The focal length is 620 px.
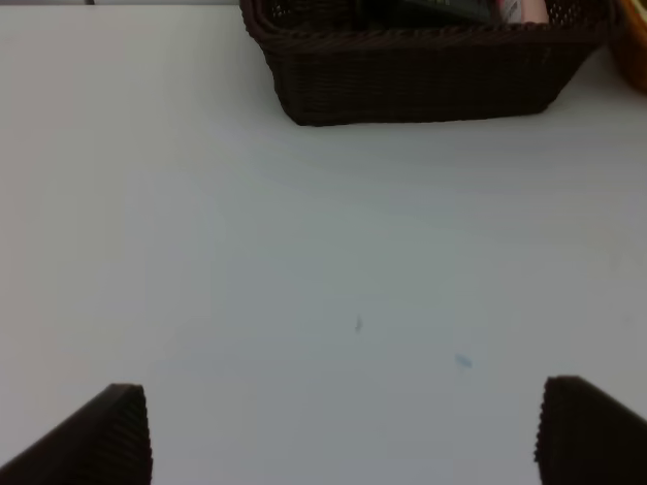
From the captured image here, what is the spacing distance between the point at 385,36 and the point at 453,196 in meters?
0.134

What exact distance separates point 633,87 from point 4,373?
57.5 cm

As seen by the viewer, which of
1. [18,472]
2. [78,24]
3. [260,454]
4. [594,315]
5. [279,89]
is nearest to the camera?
[18,472]

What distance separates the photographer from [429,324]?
430mm

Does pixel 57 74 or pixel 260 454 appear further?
pixel 57 74

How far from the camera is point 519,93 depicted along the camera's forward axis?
530 mm

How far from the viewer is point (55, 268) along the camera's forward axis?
0.437m

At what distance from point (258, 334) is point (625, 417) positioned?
0.331m

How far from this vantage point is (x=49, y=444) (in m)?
0.094

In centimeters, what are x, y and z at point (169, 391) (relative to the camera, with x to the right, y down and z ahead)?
(-9.6, 9.3, 39.1)

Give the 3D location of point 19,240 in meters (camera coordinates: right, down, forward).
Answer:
(-0.215, -0.001, 0.448)

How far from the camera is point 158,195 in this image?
48.1 cm

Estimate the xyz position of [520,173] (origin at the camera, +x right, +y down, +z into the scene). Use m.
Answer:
(0.163, -0.057, 0.521)

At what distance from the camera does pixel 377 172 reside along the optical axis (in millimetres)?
511

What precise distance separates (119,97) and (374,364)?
1.045 feet

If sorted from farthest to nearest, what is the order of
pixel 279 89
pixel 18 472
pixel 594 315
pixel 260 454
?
pixel 279 89
pixel 594 315
pixel 260 454
pixel 18 472

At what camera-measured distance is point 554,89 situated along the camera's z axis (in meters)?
0.533

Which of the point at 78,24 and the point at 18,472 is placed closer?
the point at 18,472

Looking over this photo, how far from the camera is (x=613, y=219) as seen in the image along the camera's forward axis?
1.632 feet

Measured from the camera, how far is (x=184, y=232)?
0.462 meters

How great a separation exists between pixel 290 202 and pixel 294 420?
0.174 meters

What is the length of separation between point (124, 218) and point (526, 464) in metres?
0.322

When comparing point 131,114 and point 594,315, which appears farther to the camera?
point 131,114
